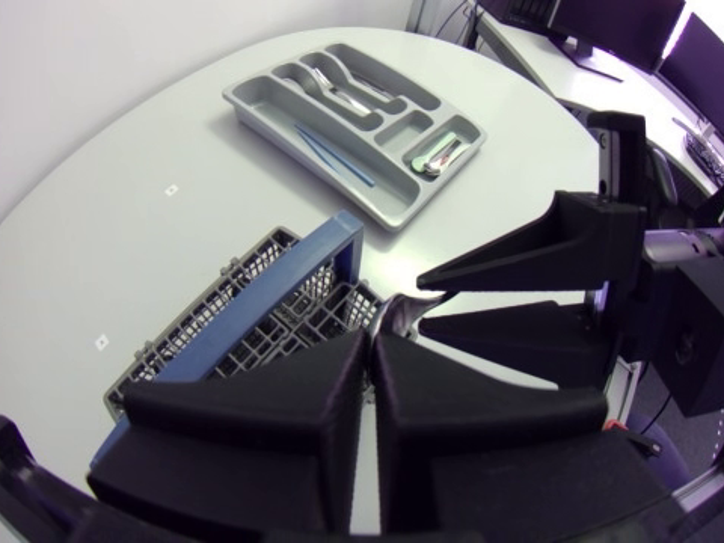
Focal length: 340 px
camera to the grey drawer organizer seen at column 264, row 119 distance pls
[centimetres]
=> 43.7
Is the spot at pixel column 284, row 74 nearer to the camera than the spot at pixel column 640, row 88, or the other way round?
=> spot at pixel column 284, row 74
How far does the spot at pixel column 459, row 519 lie from the point of view of this shot? [centimetres]
=> 2.9
